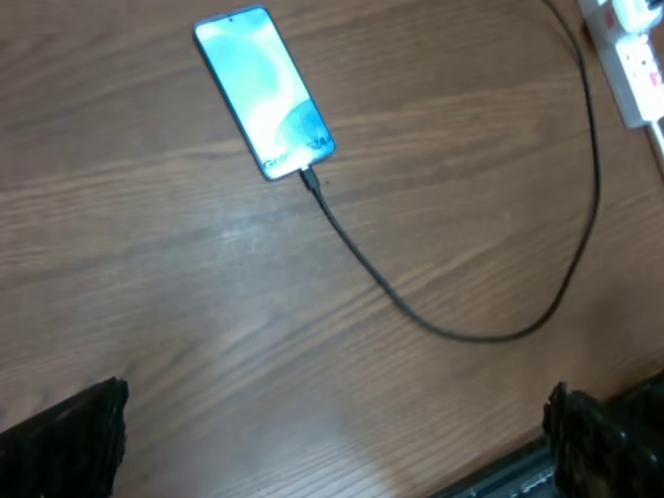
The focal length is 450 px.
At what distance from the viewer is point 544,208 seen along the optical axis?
1.632 ft

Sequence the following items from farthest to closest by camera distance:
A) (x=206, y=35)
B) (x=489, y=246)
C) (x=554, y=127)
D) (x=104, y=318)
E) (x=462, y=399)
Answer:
1. (x=554, y=127)
2. (x=489, y=246)
3. (x=462, y=399)
4. (x=206, y=35)
5. (x=104, y=318)

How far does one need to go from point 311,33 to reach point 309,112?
89mm

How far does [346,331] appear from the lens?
1.363ft

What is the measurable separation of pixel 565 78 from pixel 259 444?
1.732 ft

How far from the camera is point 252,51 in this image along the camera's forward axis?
0.42 meters

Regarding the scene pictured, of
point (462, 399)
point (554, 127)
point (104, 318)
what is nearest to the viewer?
point (104, 318)

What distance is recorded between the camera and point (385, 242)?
43.8 centimetres

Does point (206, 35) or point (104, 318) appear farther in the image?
point (206, 35)

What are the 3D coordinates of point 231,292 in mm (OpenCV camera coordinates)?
(-87, 38, 392)

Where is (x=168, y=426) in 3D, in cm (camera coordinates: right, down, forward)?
(-13.3, 14.4, 36.4)

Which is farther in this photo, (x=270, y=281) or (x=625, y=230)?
(x=625, y=230)

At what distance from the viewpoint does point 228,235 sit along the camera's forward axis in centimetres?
39.8

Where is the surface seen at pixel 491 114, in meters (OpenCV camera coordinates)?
(0.178, -0.150, 0.495)

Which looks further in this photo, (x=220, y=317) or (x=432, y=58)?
(x=432, y=58)

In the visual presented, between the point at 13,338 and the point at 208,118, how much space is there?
0.24m

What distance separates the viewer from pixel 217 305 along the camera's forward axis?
1.271 ft

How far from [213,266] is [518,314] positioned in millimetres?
313

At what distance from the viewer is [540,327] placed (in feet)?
1.56

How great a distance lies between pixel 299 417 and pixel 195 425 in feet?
0.28

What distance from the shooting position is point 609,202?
1.724ft

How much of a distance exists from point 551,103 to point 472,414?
0.36 m

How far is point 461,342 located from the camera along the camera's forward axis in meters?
0.45
